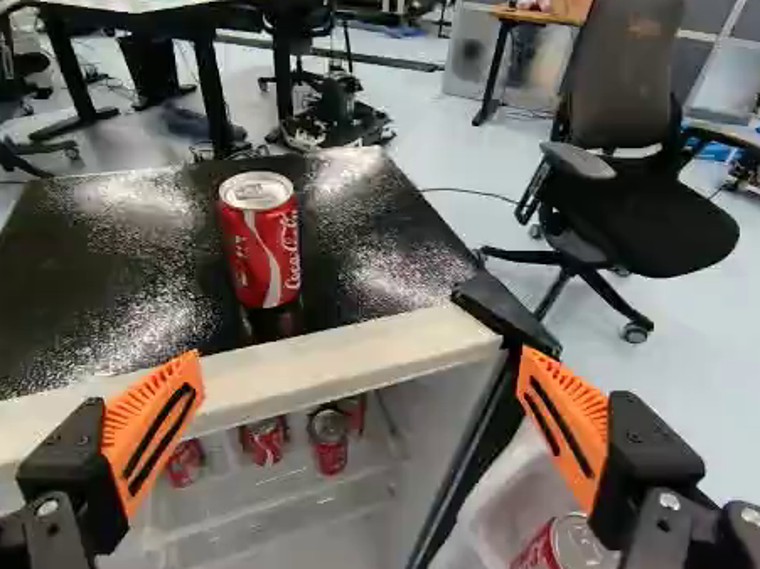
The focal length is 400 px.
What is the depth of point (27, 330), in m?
0.314
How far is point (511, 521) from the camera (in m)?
0.342
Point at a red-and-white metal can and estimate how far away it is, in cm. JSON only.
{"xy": [327, 426], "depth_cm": 58.1}
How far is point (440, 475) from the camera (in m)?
0.517
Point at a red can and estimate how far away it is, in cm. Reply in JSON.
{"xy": [263, 438], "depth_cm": 56.9}
